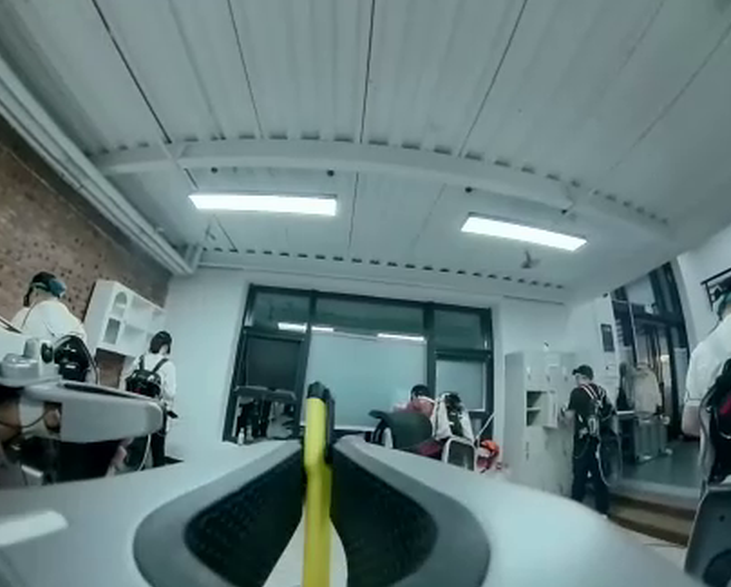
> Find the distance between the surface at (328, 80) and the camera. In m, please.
1.39
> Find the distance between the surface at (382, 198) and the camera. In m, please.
2.40
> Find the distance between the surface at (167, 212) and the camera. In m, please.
2.51
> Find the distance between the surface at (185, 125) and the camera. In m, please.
1.57
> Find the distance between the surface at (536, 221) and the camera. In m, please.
2.51
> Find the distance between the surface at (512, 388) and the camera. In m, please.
3.08
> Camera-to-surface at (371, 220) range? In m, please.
2.71
